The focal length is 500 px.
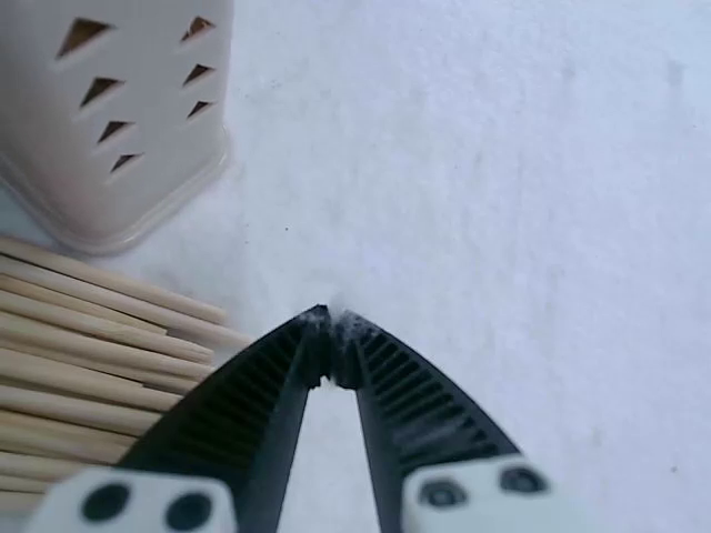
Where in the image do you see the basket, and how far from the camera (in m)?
(121, 111), 0.118 m

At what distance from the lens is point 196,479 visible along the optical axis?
0.079 metres

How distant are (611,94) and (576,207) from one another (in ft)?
0.254

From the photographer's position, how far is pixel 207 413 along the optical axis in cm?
9.6

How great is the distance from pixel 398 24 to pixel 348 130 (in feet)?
0.229

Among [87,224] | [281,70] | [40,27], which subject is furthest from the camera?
[281,70]

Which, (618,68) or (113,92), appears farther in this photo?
(618,68)

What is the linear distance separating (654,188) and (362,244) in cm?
15.5

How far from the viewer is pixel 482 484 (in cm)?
7.8

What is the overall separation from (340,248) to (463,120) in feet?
0.297

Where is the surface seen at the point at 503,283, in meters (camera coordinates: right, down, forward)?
(0.058, 0.007, 0.210)

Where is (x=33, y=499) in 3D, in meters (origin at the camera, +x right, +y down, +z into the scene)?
(-0.098, 0.069, 0.147)

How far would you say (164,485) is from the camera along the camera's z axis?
0.076 metres

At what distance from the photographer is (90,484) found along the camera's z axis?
0.247 ft

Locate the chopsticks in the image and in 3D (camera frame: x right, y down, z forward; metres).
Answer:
(78,366), at (-0.090, 0.031, 0.158)

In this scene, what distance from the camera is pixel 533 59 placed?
260mm

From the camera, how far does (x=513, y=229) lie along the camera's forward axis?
0.723ft

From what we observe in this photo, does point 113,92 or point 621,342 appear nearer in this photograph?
point 113,92

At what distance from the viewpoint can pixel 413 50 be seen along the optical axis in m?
0.242
